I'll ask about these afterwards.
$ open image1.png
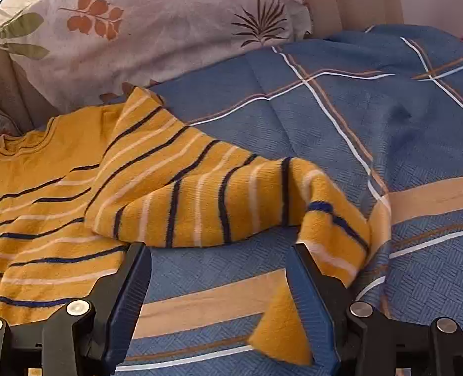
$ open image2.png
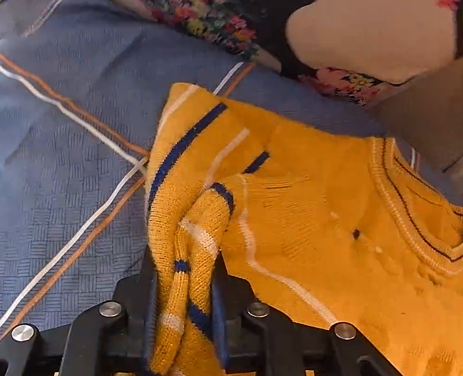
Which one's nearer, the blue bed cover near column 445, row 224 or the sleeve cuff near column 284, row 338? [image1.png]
It's the sleeve cuff.
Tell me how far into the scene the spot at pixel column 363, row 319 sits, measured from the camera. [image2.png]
I'd estimate 0.143 m.
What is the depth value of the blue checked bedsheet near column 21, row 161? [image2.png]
Estimated at 0.166 m.
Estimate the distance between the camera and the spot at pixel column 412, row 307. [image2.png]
Estimated at 0.155 m.
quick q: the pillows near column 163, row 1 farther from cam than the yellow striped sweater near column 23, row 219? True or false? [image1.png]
True.
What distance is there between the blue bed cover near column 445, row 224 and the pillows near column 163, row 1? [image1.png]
Approximately 0.402 m.
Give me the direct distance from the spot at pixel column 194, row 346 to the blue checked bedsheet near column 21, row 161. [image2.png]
The distance is about 0.175 m.
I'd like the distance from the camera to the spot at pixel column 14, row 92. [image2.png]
Its depth is about 0.182 m.
